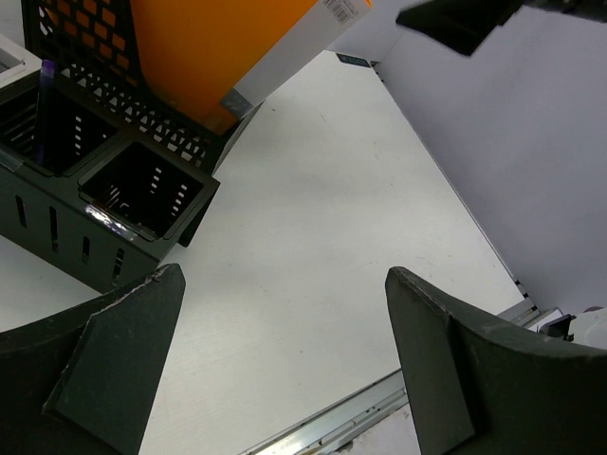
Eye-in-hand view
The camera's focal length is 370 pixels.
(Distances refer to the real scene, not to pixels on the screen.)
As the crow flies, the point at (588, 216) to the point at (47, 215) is eighty-six centimetres.
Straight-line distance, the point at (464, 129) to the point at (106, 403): ninety-three centimetres.
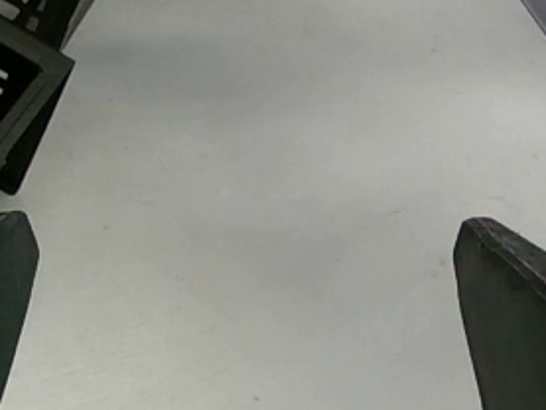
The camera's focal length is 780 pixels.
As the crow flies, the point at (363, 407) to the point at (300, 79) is twenty-seven centimetres.
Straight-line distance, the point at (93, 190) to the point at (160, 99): ten centimetres.
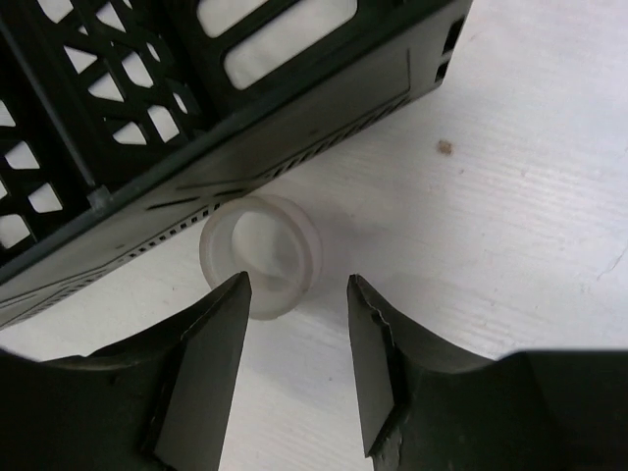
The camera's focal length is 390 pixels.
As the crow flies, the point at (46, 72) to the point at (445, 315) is fifteen centimetres.
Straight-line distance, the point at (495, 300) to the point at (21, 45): seventeen centimetres.
